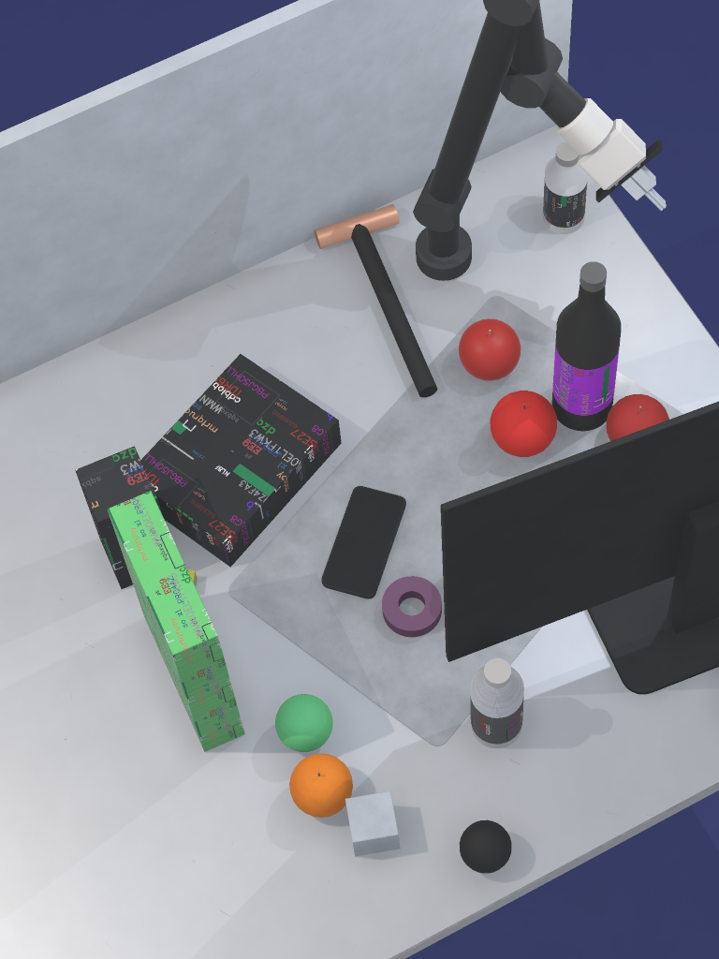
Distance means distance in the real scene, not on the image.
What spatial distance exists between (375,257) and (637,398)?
405 mm

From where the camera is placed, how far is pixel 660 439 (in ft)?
6.87

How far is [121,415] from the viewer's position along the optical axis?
2.69 metres

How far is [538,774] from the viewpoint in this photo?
243.8 centimetres

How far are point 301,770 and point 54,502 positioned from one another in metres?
0.50

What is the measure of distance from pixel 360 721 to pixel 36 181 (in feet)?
2.39

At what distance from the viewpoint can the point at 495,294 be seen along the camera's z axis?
2743 millimetres

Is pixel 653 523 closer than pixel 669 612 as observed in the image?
Yes

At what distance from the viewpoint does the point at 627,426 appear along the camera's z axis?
2.57 meters

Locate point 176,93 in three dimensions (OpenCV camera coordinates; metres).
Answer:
(-0.209, -0.441, 2.419)

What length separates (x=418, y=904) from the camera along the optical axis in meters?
2.37

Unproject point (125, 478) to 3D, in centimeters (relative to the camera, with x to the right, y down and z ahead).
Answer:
(-26.9, -0.2, 243.5)

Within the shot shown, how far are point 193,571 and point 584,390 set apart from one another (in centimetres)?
51.9

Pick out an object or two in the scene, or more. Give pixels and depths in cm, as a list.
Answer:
- phone (363,542): 257.6 cm
- bottle (586,354): 247.8 cm

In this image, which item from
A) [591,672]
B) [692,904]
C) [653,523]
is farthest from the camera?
[692,904]

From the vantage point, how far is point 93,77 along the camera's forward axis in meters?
3.89

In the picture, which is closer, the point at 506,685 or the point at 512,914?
the point at 506,685

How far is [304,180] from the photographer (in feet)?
8.80
